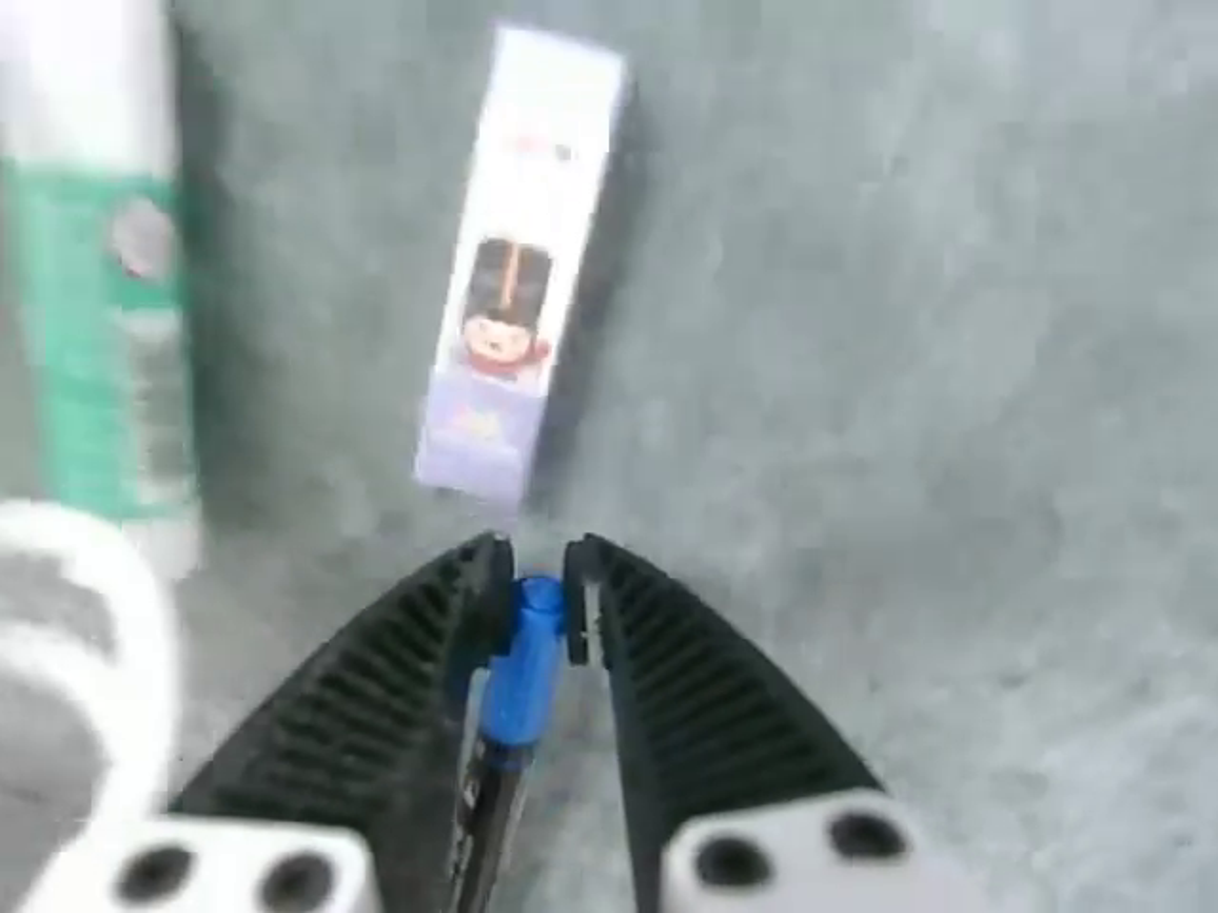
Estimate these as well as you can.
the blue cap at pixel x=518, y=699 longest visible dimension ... 0.027 m.
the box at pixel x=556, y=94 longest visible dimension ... 0.061 m.
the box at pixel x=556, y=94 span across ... 0.016 m.
